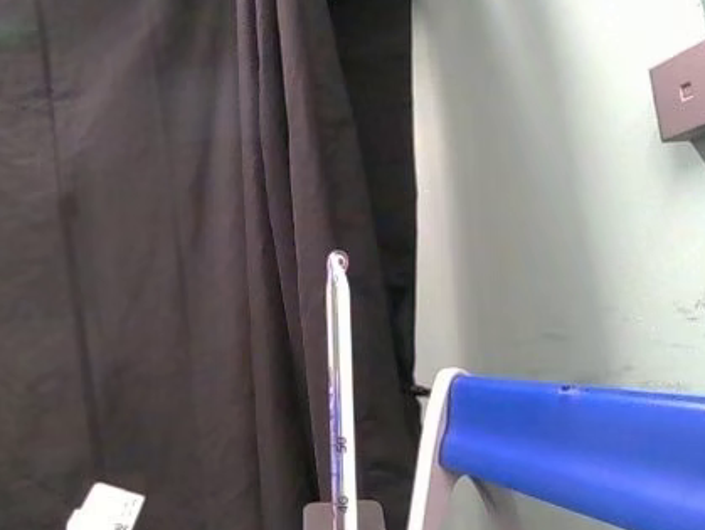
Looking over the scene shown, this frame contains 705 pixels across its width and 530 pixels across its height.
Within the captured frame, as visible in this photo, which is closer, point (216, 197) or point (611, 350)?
point (611, 350)

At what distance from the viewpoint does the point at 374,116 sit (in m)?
1.233

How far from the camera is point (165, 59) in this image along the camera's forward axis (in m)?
1.203

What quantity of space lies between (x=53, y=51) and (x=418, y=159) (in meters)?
0.727

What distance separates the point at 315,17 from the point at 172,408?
0.697m

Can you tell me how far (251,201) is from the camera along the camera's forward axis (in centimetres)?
108.2

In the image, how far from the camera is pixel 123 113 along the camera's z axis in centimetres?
117.8

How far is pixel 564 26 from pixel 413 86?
0.439 m

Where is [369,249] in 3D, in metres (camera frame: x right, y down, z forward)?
(0.023, -0.022, 0.965)

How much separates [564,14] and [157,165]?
709 mm

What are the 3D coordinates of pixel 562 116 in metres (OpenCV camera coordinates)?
(0.296, -0.209, 0.967)

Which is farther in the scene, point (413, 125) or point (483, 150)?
point (413, 125)

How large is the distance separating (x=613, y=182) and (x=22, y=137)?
971mm

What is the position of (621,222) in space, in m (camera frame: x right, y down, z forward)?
(0.344, -0.054, 0.879)

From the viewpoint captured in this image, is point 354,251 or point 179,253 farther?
point 179,253

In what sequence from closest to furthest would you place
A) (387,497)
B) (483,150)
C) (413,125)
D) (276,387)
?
1. (387,497)
2. (276,387)
3. (483,150)
4. (413,125)

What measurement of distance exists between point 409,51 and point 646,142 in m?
0.575

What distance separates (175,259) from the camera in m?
1.181

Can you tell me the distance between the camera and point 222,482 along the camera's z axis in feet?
3.697

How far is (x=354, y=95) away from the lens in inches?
48.32

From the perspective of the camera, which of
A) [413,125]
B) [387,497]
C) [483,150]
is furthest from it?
[413,125]

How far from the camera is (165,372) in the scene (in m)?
1.160

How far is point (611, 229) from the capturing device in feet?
2.937
